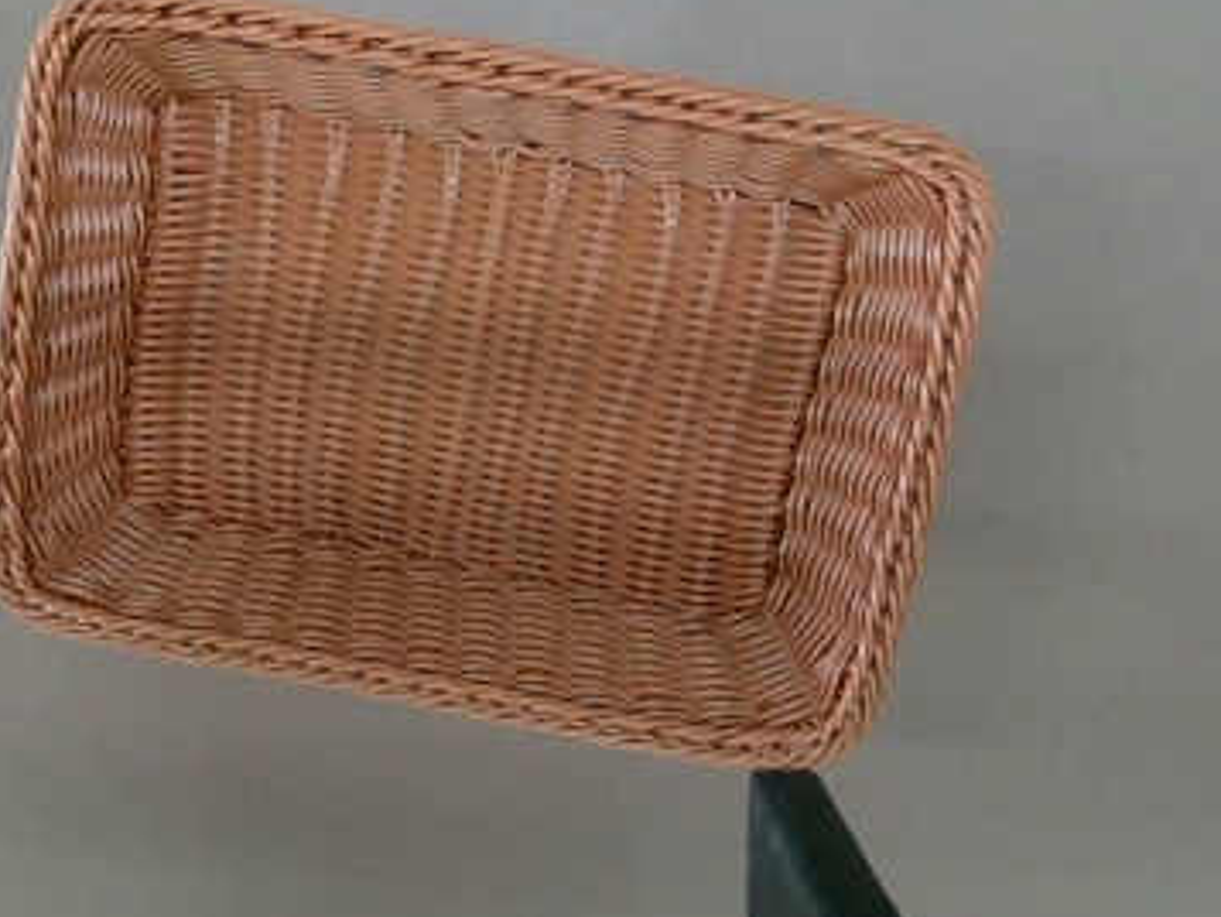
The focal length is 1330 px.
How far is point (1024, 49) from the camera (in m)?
0.507
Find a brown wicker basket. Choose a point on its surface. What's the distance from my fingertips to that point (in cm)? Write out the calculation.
Where the fingertips would meet: at (362, 800), depth: about 16.4 cm
Brown wicker basket: at (477, 378), depth: about 53.4 cm
Forward = object depth - fingertip depth = 53.4 - 16.4 = 37.0 cm
Right of the fingertips: about 2.3 cm
Down from the fingertips: about -3.1 cm
Straight-line distance = sqrt(forward^2 + right^2 + down^2) = sqrt(37.0^2 + 2.3^2 + (-3.1)^2) = 37.2 cm
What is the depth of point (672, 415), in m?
0.532
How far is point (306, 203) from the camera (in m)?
0.525
